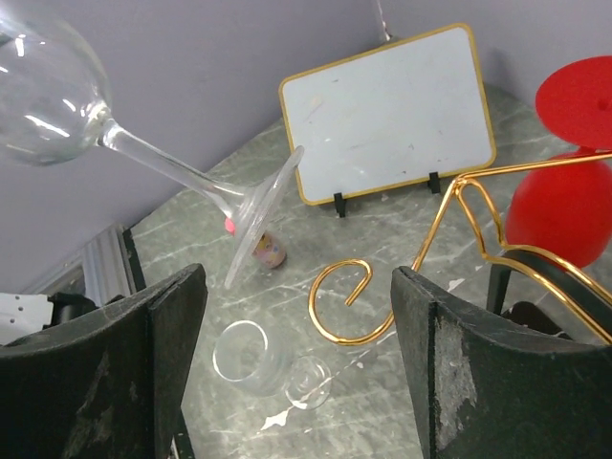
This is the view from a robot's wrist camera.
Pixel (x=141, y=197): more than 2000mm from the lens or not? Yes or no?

No

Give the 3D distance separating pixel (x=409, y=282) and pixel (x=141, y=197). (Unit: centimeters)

I get 79.6cm.

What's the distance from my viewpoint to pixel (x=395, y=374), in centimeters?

Roughly 46.4cm.

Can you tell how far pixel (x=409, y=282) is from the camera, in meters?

Around 0.121m.

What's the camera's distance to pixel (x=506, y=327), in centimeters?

About 8.4cm.

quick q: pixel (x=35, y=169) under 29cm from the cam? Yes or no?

No

